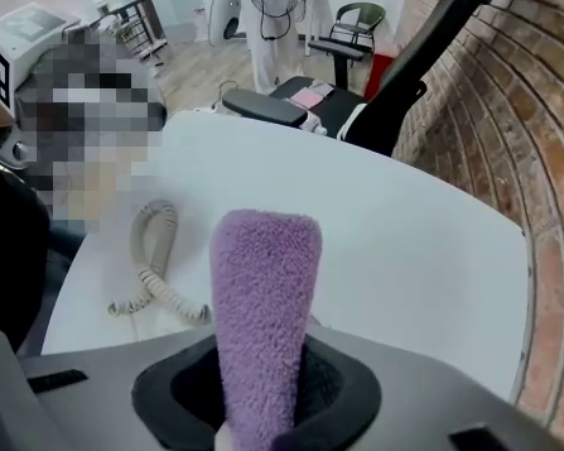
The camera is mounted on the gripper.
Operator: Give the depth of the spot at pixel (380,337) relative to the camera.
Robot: Somewhere near 15.0 centimetres.
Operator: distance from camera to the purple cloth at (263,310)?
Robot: Its depth is about 6.0 centimetres.
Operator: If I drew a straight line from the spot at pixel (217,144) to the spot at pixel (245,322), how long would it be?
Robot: I get 23.8 centimetres.
